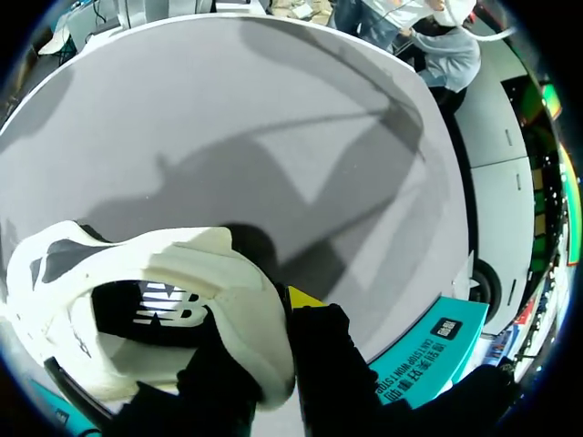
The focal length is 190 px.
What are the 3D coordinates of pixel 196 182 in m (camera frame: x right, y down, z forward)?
(-0.081, -0.032, 0.162)

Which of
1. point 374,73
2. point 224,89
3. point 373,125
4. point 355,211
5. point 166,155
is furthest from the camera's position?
point 374,73

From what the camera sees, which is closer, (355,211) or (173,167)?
(173,167)

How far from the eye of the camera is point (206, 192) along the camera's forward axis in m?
0.165

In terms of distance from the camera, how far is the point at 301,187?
0.199m

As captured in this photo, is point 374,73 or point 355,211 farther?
point 374,73

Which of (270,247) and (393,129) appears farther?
(393,129)

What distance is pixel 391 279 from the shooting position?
0.243m

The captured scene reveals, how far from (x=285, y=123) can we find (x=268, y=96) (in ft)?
0.138

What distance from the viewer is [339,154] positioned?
220 millimetres

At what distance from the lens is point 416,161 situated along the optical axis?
0.290 m

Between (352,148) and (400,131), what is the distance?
14.8cm

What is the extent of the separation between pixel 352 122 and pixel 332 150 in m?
0.067

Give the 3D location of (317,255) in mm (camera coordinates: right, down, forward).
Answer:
(35, 40, 201)

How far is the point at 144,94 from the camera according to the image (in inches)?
5.52

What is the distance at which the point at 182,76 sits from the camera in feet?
0.514

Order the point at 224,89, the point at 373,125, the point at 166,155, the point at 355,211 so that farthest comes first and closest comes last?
1. the point at 373,125
2. the point at 355,211
3. the point at 224,89
4. the point at 166,155

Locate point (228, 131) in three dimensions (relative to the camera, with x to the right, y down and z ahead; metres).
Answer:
(-0.057, -0.087, 0.175)

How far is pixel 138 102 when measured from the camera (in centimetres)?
13.8

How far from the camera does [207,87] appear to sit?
16.8cm

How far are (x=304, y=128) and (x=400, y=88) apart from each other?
12.88 inches

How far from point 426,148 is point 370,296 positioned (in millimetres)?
332

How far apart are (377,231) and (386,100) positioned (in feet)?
0.827
